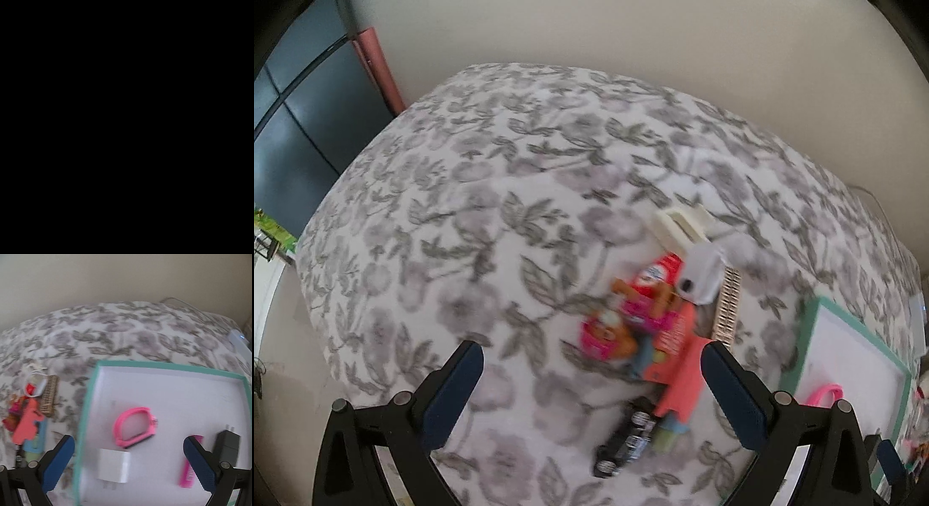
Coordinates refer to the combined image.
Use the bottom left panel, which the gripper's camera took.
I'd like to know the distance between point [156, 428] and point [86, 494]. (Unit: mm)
153
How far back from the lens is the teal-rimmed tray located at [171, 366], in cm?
21.7
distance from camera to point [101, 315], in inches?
14.2
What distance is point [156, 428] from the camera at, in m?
0.188
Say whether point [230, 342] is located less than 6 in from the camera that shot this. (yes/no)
No
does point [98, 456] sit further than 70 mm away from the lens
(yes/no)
Yes
